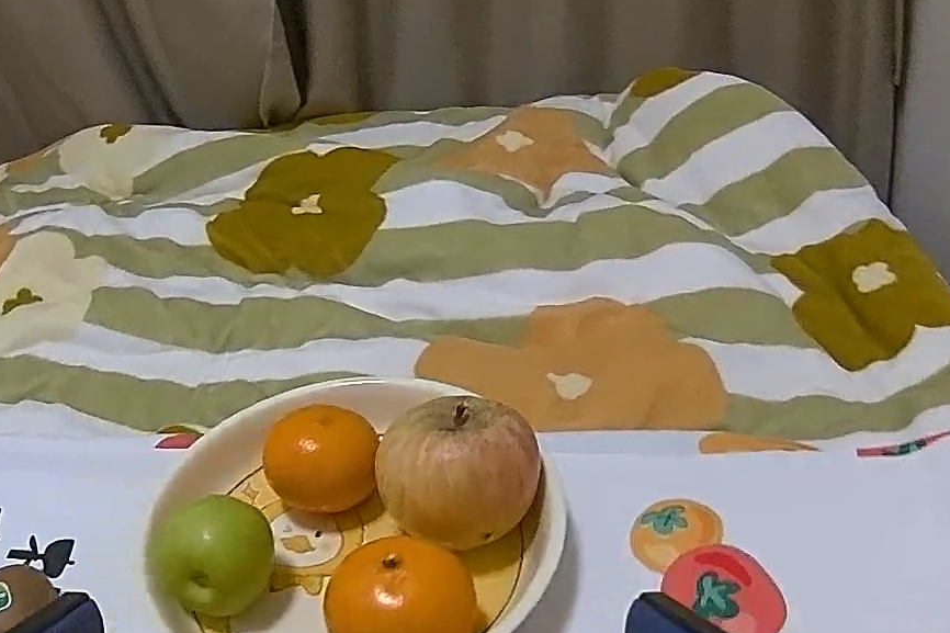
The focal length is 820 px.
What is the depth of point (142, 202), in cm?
120.8
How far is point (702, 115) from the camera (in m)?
0.989
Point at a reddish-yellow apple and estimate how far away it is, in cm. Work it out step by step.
Position in the image: (457, 471)
Edges: (375, 473), (541, 473)
Apparent size = 541 − 375 = 166 px
Real size ≈ 7.3 cm
Depth = focal length × real size ÷ apparent size = 820 × 7.3 ÷ 166 = 36.1 cm
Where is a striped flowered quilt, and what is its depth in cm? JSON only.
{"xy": [346, 260], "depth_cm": 95.1}
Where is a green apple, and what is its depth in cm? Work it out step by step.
Position in the image: (211, 556)
Edges: (211, 495), (211, 618)
Apparent size = 618 − 495 = 123 px
Real size ≈ 5.5 cm
Depth = focal length × real size ÷ apparent size = 820 × 5.5 ÷ 123 = 36.7 cm
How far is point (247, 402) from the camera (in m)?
0.816
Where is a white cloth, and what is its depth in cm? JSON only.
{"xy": [839, 545], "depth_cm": 34.4}
